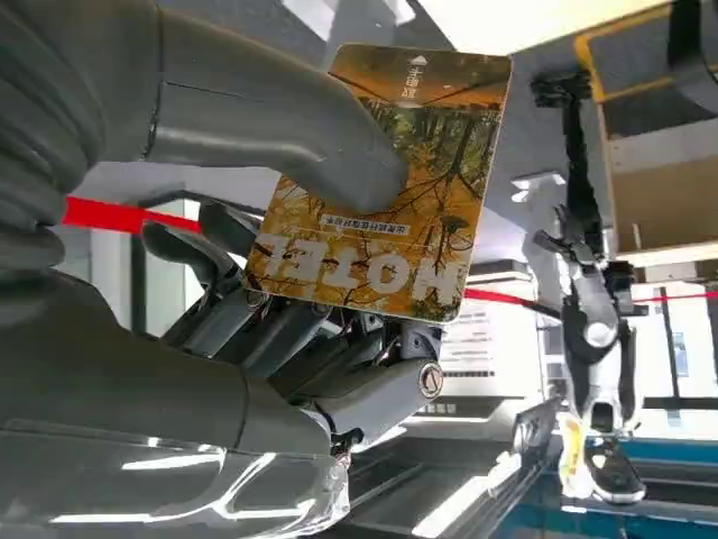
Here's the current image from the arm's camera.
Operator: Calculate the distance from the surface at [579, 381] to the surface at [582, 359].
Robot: 0.09 m.
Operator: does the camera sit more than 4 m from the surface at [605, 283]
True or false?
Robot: False.
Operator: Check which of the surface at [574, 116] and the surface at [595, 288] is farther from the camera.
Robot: The surface at [574, 116].
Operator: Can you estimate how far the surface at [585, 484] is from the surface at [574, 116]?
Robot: 1.47 m.
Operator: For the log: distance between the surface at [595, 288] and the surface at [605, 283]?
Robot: 0.11 m.
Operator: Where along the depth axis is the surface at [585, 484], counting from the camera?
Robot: 1.76 m.
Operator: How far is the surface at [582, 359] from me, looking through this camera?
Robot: 1.64 m.
